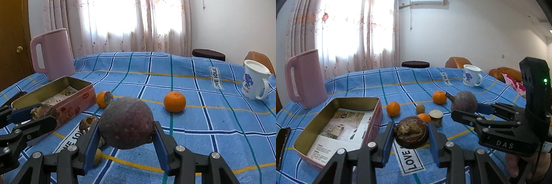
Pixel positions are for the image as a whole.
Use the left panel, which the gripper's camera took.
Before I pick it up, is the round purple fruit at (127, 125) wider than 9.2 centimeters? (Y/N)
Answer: N
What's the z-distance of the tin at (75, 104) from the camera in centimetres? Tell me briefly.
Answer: It's roughly 24.8 centimeters from the lens.
